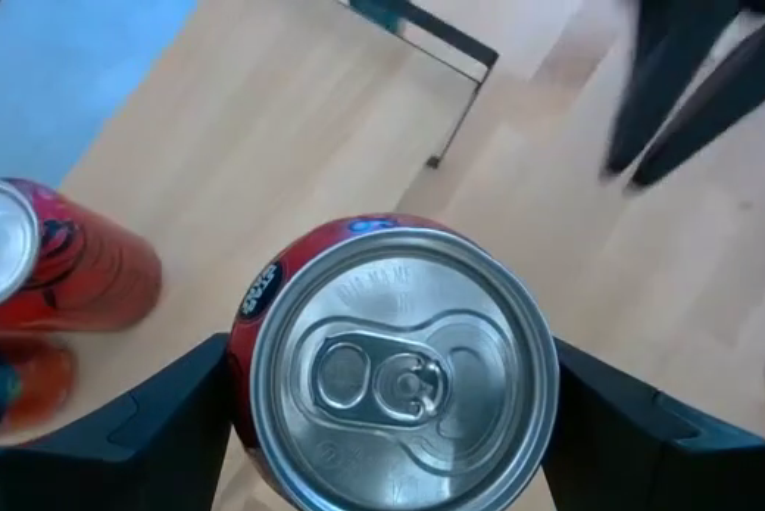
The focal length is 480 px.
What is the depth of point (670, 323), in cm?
42.9
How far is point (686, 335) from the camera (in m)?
0.427
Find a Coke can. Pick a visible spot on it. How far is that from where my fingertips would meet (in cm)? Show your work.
Where the fingertips would meet: at (363, 353), depth ~ 11.0 cm
Coke can: at (22, 259), depth ~ 18.3 cm
Ahead = object depth - fingertip depth = 18.3 - 11.0 = 7.3 cm
Right of the fingertips ~ -12.5 cm
Down from the fingertips ~ -2.3 cm
Distance = sqrt(ahead**2 + right**2 + down**2) = sqrt(7.3**2 + (-12.5)**2 + (-2.3)**2) = 14.7 cm
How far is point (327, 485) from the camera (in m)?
0.081
